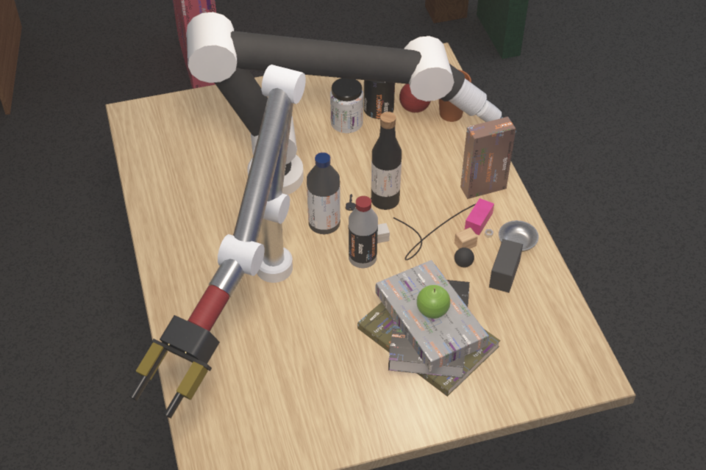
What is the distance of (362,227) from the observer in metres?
2.07

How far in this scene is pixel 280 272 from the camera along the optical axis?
2113 millimetres

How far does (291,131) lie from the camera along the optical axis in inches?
86.62

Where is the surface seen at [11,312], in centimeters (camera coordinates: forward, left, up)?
(290.2, 90.2, -20.5)

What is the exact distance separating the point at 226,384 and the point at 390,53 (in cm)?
71.5

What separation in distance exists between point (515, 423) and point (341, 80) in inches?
33.54

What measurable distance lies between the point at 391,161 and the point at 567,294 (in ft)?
1.41

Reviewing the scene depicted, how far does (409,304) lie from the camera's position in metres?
2.00

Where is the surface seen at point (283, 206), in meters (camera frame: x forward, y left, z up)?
(2.002, 0.127, 0.052)

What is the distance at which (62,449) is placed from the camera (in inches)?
103.61

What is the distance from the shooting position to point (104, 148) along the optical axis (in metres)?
3.31

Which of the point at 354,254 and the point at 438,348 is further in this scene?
the point at 354,254

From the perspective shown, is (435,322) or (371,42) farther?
(371,42)

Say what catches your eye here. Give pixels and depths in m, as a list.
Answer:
- ball (464,257): 2.133 m
- block (505,266): 2.094 m

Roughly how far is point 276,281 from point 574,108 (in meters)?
1.63

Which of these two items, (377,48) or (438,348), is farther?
(377,48)

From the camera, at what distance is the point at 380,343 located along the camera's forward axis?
2.03 meters

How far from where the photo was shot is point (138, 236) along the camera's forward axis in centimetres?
221.4
